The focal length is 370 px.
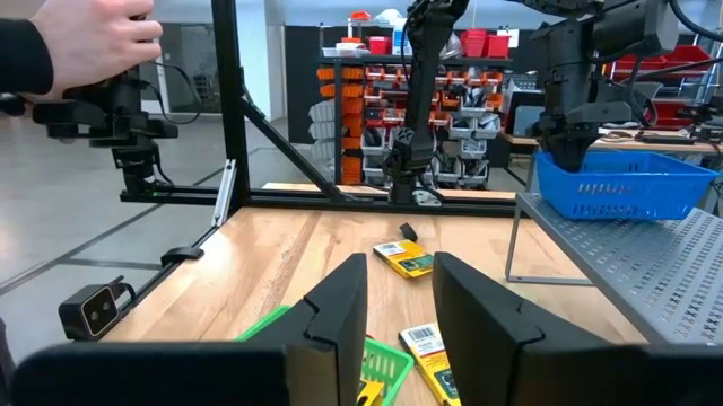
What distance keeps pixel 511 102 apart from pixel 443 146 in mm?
493

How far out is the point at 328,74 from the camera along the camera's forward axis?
9.141ft

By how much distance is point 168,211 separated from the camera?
292.0cm

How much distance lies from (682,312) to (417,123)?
1.742 ft

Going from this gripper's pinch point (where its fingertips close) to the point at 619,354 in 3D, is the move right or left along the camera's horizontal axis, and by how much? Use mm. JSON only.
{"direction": "right", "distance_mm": 16}

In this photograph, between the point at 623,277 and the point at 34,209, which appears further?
the point at 34,209

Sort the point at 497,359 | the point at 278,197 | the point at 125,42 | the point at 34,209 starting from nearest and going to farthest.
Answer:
1. the point at 497,359
2. the point at 125,42
3. the point at 278,197
4. the point at 34,209

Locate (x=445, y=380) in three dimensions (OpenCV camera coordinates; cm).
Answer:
(8.0, 17.2, 35.3)

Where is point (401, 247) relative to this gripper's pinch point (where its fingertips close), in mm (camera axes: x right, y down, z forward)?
(54, 54, 510)

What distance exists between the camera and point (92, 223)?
2.632m

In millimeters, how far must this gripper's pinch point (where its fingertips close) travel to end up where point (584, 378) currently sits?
68

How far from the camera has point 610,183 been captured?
0.386 metres

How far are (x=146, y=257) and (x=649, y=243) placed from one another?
2467mm

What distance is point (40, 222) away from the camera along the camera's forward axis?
262.5 cm

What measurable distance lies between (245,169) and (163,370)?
2.641 feet

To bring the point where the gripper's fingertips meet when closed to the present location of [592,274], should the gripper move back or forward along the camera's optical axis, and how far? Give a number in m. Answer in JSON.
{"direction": "forward", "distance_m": 0.210}

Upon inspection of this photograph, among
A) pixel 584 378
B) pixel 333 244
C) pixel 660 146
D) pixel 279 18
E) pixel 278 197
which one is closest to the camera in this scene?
pixel 584 378

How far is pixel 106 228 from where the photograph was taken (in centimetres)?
255.0

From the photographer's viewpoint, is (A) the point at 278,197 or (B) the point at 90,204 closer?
(A) the point at 278,197

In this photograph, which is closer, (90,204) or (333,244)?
(333,244)

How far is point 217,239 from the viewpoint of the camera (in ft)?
2.132

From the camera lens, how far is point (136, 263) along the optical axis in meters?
2.130

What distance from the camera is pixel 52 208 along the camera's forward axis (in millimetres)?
2879

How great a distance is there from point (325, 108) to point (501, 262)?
247.8 centimetres

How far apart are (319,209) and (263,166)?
11.221 ft

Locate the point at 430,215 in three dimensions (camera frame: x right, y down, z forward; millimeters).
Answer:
(146, 24, 792)

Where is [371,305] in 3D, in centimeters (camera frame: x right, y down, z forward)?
(1.0, 13.3, 48.4)
